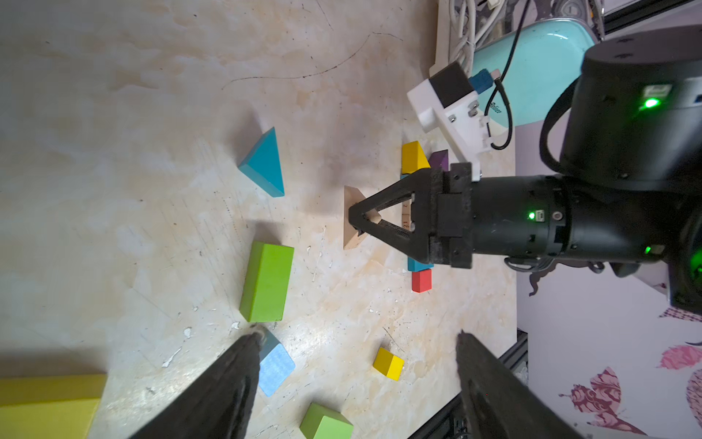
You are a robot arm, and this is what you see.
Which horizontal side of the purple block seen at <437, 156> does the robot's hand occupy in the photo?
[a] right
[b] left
b
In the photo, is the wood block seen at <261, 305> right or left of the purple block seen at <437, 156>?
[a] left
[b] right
a
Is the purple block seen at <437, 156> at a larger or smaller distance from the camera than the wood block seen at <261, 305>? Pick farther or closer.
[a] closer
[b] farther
b
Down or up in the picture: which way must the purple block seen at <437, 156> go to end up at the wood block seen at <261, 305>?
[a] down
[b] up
a
